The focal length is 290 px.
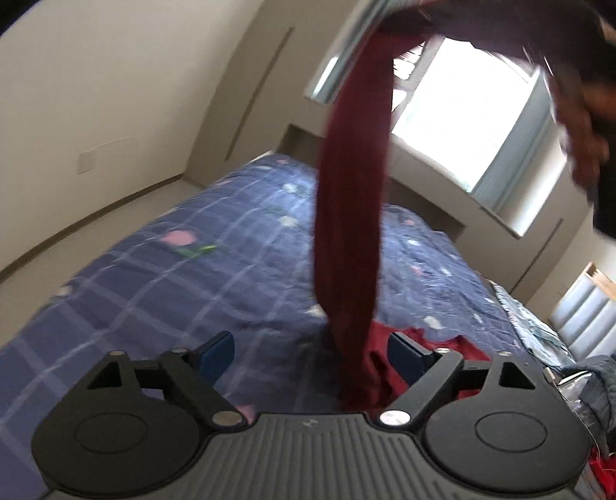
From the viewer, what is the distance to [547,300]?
1763 mm

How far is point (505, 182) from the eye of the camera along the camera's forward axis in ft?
6.501

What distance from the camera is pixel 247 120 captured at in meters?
1.602

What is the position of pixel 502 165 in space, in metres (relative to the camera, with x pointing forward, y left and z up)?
(1.924, -1.629, 0.866)

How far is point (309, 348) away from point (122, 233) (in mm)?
1186

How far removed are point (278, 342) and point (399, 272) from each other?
47.6 centimetres

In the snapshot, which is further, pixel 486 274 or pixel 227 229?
pixel 486 274

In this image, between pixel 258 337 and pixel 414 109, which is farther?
pixel 414 109

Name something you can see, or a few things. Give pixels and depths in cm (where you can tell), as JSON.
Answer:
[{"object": "padded headboard", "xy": [585, 319]}, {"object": "window", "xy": [462, 115]}, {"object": "bed", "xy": [282, 359], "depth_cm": 30.6}]

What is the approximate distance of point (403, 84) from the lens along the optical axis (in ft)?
6.339

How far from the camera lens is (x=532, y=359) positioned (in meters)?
0.795

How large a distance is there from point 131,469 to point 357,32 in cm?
239.2

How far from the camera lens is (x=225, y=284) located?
352 millimetres

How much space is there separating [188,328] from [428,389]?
0.255 metres

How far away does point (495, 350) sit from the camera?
0.588m

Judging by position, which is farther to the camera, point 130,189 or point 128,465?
point 130,189

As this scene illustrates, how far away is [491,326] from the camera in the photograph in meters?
0.725

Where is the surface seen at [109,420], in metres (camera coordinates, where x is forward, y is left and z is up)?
(0.047, 0.047, -0.036)
